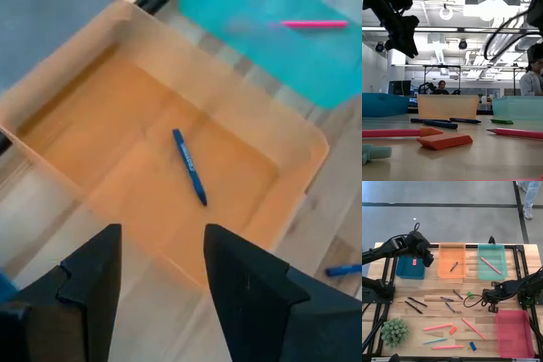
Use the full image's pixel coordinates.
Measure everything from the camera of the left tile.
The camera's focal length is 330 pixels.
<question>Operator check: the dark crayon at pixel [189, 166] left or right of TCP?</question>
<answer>Hmm, right.</answer>
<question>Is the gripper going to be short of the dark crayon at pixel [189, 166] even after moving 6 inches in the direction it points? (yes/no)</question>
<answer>yes</answer>
